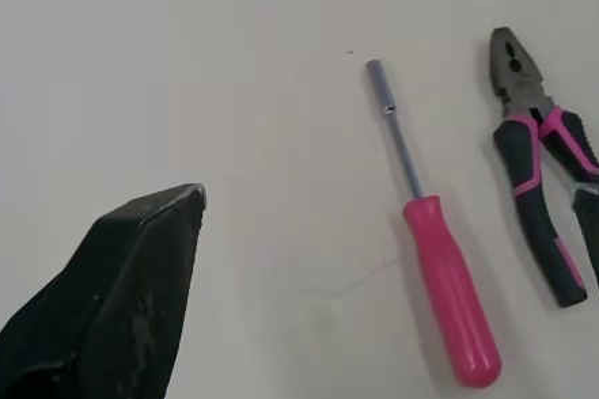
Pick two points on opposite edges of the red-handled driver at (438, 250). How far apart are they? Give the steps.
Physical span ~ 17.4 cm
Edge pixels: (375, 59), (484, 387)
Apparent span = sqrt((484 - 375)**2 + (387 - 59)**2) = 346 px
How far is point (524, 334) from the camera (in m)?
0.247
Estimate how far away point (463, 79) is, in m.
0.305
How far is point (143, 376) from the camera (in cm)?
7.1
